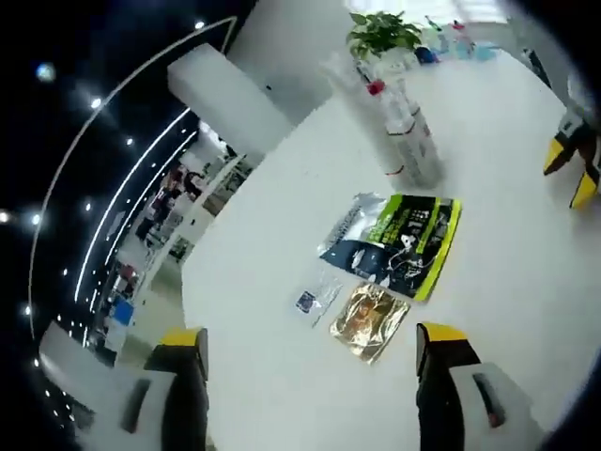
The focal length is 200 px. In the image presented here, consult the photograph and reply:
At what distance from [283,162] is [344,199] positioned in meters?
0.429

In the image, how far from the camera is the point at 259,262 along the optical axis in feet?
1.126

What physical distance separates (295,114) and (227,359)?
3.726 meters

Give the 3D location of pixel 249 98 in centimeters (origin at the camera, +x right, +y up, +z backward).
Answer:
(-82.6, 193.7, -215.8)

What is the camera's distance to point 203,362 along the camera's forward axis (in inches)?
2.93

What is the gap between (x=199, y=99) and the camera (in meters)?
1.887

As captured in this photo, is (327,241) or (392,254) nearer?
(392,254)

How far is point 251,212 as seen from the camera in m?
0.532

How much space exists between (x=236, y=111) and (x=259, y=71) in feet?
3.940

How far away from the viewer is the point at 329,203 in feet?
1.042

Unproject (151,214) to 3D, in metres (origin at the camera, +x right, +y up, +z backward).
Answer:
(-3.860, 0.585, -3.730)

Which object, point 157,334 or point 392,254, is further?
point 157,334

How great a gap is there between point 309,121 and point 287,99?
2718 mm

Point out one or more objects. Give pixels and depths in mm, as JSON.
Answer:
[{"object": "gold sachet", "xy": [371, 319], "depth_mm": 165}, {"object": "white worktop", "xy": [282, 395], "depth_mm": 160}]

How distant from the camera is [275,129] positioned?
98.49 inches

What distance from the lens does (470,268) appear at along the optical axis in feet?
0.423

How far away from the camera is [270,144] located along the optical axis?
2.516 meters
